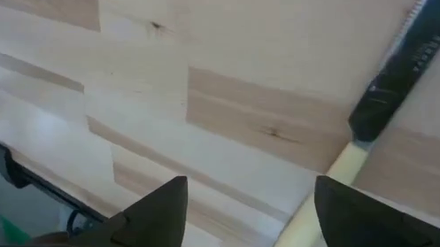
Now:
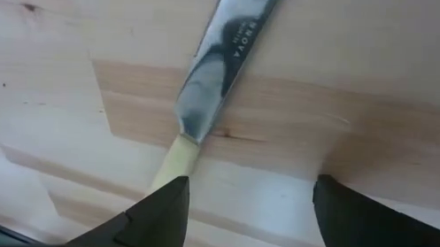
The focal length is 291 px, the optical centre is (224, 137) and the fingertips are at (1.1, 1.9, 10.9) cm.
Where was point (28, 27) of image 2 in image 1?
[149, 38]
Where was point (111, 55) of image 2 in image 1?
[206, 64]
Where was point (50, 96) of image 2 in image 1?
[148, 84]
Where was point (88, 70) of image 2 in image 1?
[183, 73]
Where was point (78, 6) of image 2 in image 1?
[192, 29]
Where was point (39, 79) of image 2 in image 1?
[143, 72]
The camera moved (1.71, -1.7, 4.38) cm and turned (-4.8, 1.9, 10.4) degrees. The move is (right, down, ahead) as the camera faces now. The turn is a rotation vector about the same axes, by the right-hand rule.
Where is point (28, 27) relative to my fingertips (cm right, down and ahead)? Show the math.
Match in image 1: (149, 38)
Lens distortion: small
Without the rotation = (149, 38) rotated by (4.8, -1.9, -10.4) degrees = (116, 26)
Parallax in x = 116 − 28 = 88 px
Pixels from centre = 116 − 224 = -108 px
Depth = (focal length × move right − pixels from centre × move ahead) / parallax = (291 × 1.71 − (-108) × 4.38) / 88 = (497.61 − (-473.04)) / 88 = 970.65 / 88 = 11.0 cm
Right of the camera = (x − centre x) × depth / focal length = (28 − 224) × 11.0 / 291 = -7.4 cm
Down from the camera = (y − centre y) × depth / focal length = (27 − 137) × 11.0 / 291 = -4.2 cm
From the fingertips = (right, down, depth) − fingertips = (-7.4, -4.2, 11.0) − (1.1, 1.9, 10.9) = (-8.5, -6.1, 0.1) cm
If I closed now, would that point be between the fingertips? no
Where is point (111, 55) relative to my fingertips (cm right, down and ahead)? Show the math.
Match in image 1: (206, 64)
Lens distortion: small
Without the rotation = (206, 64) rotated by (4.8, -1.9, -10.4) degrees = (180, 43)
Parallax in x = 180 − 111 = 69 px
Pixels from centre = 180 − 224 = -44 px
Depth = (focal length × move right − pixels from centre × move ahead) / parallax = (291 × 1.71 − (-44) × 4.38) / 69 = (497.61 − (-192.72)) / 69 = 690.33 / 69 = 10.0 cm
Right of the camera = (x − centre x) × depth / focal length = (111 − 224) × 10.0 / 291 = -3.9 cm
Down from the camera = (y − centre y) × depth / focal length = (55 − 137) × 10.0 / 291 = -2.8 cm
From the fingertips = (right, down, depth) − fingertips = (-3.9, -2.8, 10.0) − (1.1, 1.9, 10.9) = (-5.0, -4.7, -0.9) cm
If I closed now, would that point be between the fingertips? no
